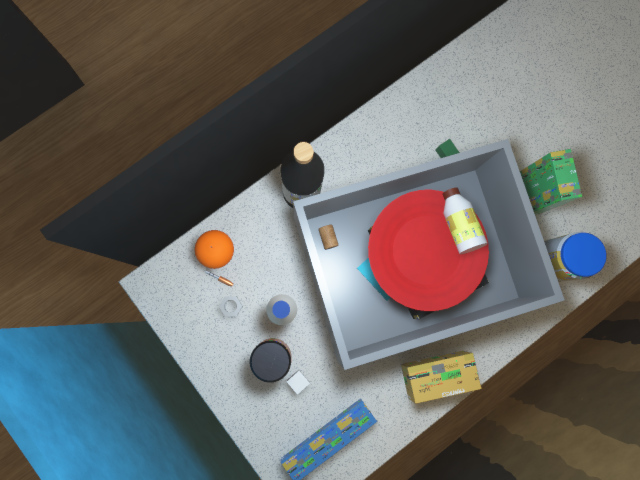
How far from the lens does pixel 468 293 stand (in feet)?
3.534

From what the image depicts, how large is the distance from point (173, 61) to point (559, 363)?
173.7 cm

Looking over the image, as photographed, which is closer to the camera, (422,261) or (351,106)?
(422,261)

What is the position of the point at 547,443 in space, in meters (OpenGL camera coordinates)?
(0.607, -0.543, -1.570)

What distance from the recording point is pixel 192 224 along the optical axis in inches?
59.19

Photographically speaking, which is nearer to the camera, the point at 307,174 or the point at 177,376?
the point at 307,174

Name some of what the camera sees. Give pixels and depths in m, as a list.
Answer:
- bottle (462, 222): 1.034 m
- box (551, 181): 1.058 m

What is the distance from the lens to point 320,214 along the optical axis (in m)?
1.169

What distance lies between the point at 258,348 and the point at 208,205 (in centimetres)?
51.2

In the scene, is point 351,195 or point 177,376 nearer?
point 351,195

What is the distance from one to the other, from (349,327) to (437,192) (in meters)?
0.315

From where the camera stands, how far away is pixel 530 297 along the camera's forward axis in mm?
1112

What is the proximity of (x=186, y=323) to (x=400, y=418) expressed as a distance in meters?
0.458

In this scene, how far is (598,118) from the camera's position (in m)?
1.242

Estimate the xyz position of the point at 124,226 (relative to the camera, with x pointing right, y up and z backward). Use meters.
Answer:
(-0.385, 0.027, -1.159)

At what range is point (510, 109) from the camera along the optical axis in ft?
4.056

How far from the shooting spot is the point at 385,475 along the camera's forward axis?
2006 millimetres

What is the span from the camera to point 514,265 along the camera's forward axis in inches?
45.56
